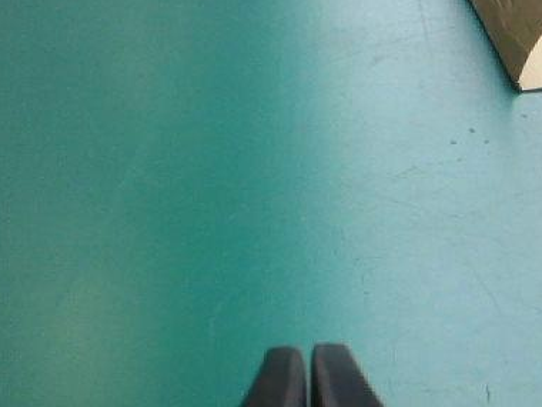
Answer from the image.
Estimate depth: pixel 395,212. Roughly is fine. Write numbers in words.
Three hundred thirty-two millimetres.
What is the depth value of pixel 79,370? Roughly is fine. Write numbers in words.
Two hundred ninety-one millimetres.
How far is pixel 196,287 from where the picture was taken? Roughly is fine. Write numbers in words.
Three hundred thirteen millimetres.
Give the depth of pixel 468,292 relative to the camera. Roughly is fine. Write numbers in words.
Two hundred ninety-nine millimetres.
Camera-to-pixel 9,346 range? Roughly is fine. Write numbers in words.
Three hundred one millimetres.
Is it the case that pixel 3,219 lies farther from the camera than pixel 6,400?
Yes.
